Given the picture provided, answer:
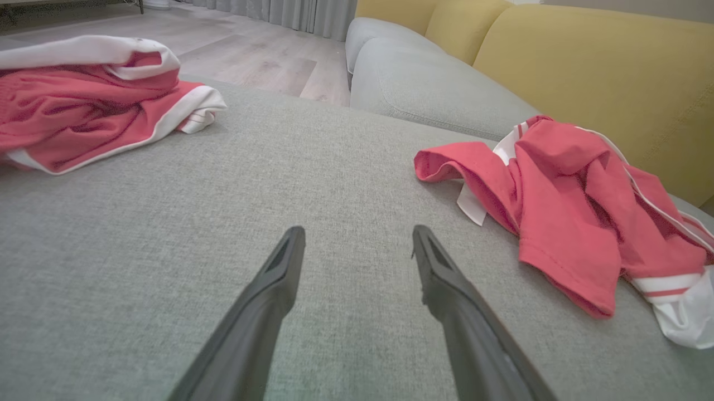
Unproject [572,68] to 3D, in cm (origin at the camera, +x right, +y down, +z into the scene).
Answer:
(66.3, -45.0, 81.7)

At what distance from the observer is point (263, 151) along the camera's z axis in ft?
0.738

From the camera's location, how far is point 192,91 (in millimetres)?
217

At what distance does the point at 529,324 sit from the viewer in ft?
0.514

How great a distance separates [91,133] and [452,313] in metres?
0.235

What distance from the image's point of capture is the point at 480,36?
4.741 ft

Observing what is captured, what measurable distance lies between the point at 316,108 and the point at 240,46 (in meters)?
2.076

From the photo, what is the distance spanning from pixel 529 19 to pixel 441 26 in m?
1.099

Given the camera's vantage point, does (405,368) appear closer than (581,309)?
Yes

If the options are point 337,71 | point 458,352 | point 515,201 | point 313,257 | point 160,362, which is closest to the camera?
point 458,352

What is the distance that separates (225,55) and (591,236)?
207.8 cm

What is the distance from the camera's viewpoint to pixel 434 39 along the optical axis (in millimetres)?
2075

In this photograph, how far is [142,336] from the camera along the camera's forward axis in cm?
11.2

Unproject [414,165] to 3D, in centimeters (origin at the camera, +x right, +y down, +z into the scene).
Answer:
(5.1, -4.3, 24.5)

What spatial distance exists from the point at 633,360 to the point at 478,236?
115 mm

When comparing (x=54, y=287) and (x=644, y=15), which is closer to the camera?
(x=54, y=287)

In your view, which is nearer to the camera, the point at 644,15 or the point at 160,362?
the point at 160,362

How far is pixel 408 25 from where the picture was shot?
2355 millimetres

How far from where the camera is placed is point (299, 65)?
1.890 meters

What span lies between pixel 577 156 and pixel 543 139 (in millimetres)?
32

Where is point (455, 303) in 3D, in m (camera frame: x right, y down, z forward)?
(0.026, 0.025, 0.074)

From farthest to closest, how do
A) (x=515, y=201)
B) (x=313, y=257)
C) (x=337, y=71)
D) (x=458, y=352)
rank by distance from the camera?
1. (x=337, y=71)
2. (x=515, y=201)
3. (x=313, y=257)
4. (x=458, y=352)

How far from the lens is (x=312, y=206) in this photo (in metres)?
0.187
